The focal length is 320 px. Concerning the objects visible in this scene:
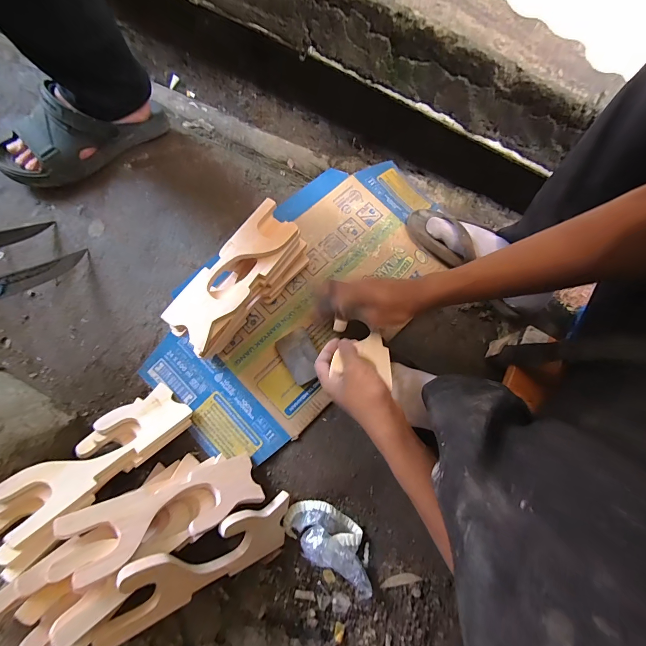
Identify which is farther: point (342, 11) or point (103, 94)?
point (342, 11)

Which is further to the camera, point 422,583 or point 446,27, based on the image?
point 446,27

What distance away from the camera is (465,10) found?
1.764 feet

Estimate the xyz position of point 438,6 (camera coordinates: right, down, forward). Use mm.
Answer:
(192, -525, 537)

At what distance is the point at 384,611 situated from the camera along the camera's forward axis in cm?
45.8

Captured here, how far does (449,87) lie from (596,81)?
0.760ft

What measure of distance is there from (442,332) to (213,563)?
474mm

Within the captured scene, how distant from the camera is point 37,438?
421 millimetres

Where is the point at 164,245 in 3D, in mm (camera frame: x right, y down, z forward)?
(-271, -133, 555)

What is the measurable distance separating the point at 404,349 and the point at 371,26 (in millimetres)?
573

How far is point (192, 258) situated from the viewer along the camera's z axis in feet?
1.804

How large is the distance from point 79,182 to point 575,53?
88.6 centimetres

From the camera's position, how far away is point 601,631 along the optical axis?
74mm

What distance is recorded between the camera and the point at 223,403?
0.510m

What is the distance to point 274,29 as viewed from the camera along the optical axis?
63.8 cm

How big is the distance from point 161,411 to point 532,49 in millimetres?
833

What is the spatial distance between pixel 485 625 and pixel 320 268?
496 millimetres

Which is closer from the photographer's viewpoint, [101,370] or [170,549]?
[170,549]

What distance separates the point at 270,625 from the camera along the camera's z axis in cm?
45.2

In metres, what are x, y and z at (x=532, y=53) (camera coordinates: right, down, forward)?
(0.348, -0.448, 0.537)

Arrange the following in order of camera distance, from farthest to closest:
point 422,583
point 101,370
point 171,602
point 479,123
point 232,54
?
point 232,54 → point 479,123 → point 101,370 → point 422,583 → point 171,602

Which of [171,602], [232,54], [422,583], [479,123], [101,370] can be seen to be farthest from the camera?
[232,54]

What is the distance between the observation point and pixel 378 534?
0.483m
